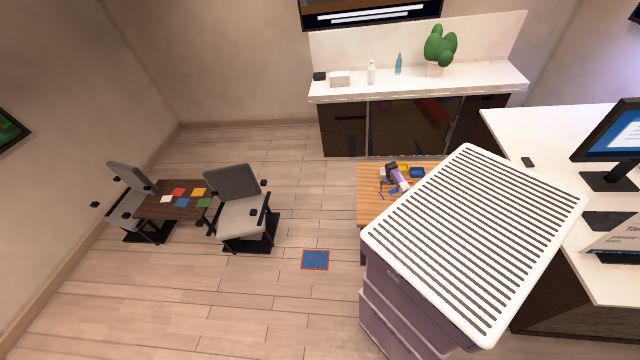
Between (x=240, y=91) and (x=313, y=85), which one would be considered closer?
(x=313, y=85)

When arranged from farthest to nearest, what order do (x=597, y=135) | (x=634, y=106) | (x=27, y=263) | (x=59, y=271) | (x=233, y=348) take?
(x=59, y=271), (x=27, y=263), (x=233, y=348), (x=597, y=135), (x=634, y=106)

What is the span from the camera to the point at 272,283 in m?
2.487

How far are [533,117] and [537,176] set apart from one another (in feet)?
5.733

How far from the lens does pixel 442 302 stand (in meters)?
0.735

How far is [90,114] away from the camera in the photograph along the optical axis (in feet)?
10.329

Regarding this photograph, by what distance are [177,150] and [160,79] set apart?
1202 mm

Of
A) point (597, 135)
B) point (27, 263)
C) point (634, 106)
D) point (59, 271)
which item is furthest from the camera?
point (59, 271)

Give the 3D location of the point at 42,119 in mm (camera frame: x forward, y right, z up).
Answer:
(2669, -3087, 673)

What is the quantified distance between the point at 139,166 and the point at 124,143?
41.4cm

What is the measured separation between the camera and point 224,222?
251.2 cm

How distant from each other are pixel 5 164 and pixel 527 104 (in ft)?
21.219

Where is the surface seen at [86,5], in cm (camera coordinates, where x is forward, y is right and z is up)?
(310.9, -302.5, 226.1)

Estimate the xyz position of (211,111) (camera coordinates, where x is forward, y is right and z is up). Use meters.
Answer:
(4.434, -2.005, 1.266)

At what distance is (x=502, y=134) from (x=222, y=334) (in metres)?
3.133

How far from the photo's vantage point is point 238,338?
7.187ft

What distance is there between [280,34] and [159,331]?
3771 mm

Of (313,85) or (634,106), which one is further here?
(313,85)

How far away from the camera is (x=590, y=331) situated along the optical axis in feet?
5.567

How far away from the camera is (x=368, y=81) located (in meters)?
2.819

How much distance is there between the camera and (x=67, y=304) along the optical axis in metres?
2.605

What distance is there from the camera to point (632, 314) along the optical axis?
1373 millimetres

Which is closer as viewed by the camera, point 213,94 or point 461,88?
point 461,88
